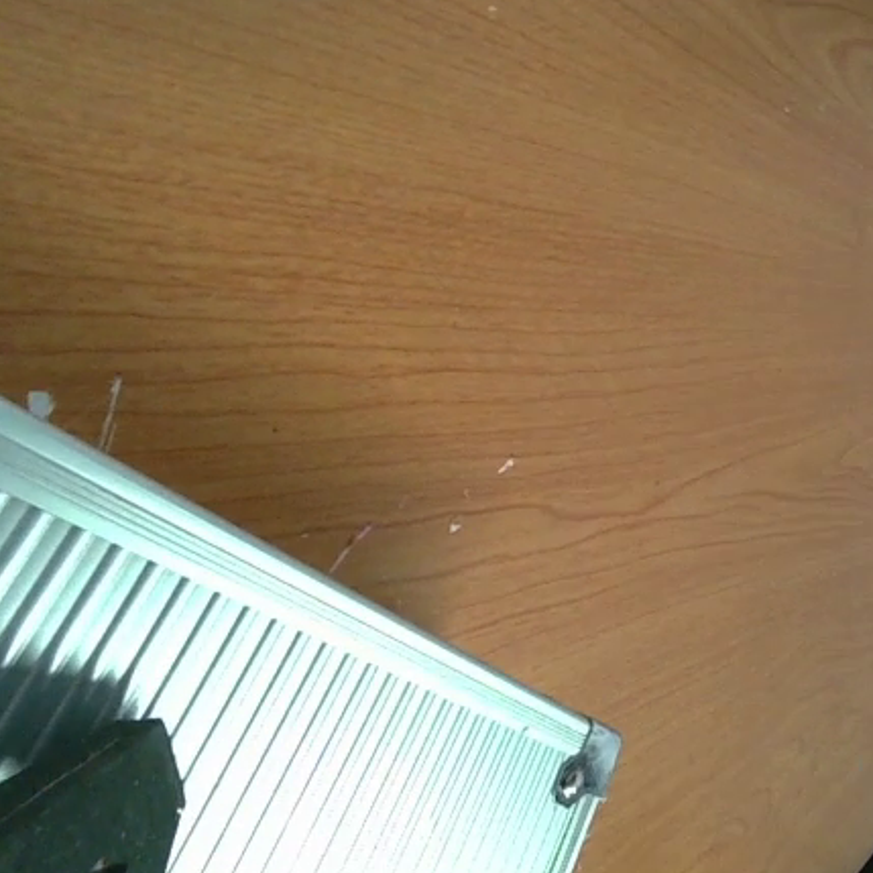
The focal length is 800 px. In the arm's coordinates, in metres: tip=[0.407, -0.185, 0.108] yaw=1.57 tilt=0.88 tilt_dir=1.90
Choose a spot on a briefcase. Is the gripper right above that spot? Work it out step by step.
Briefcase: at (194, 684)
Spot straight below the gripper: (334, 675)
Gap right in the image ≈ -0.022 m
Gap up in the image ≈ 0.006 m
Image right, in the arm's axes = (cos(yaw), sin(yaw)) = (cos(1.57), sin(1.57)) = (0.001, 1.000)
Image up, in the arm's axes = (-sin(yaw), cos(yaw)) = (-1.000, 0.001)
Move = gap right · image right + gap up · image up = -0.022 · (0.001, 1.000) + 0.006 · (-1.000, 0.001) = (-0.006, -0.022) m
New position = tip + move = (0.407, -0.185) + (-0.006, -0.022) = (0.401, -0.207) m
Length of the move = √((-0.006)² + (-0.022)²) = 0.023 m
Lined up (within 0.02 m)? 0.023 ≥ 0.02, so no
